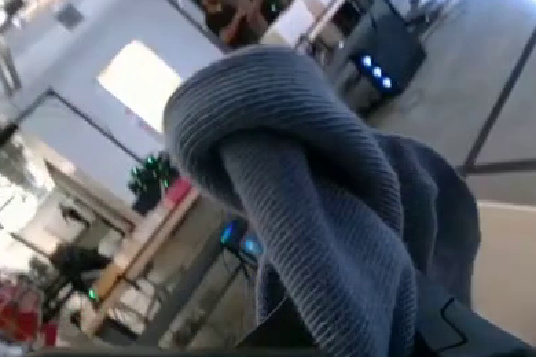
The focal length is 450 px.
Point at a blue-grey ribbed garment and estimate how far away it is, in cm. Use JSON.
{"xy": [356, 203], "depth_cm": 7.9}
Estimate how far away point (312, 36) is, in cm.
363.3
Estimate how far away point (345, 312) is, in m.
0.063
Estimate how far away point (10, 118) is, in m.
3.604
